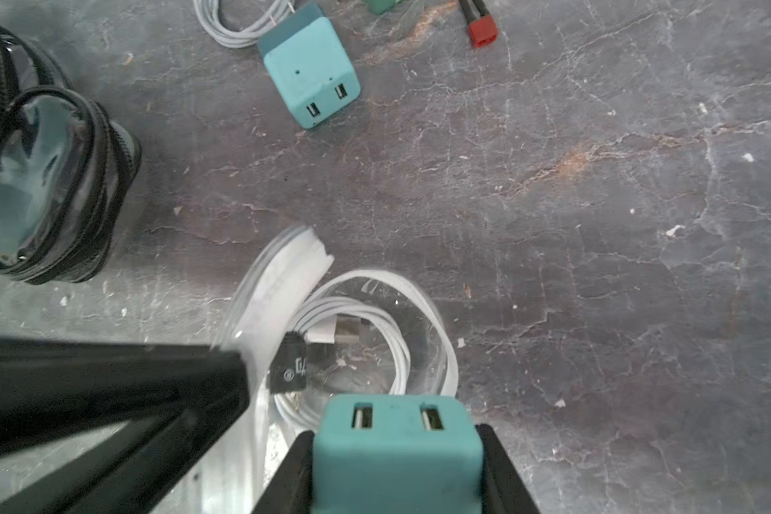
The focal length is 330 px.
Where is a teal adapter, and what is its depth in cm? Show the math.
Pixel: (396, 511)
Edges: (312, 483), (480, 486)
Apparent size = sqrt((480 - 312)**2 + (486 - 483)**2) = 168 px
Real size ~ 3.9 cm
Distance from the camera = focal length * real size / apparent size = 330 * 3.9 / 168 = 7.7 cm
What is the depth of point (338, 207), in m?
0.189
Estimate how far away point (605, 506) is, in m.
0.151
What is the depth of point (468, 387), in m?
0.167
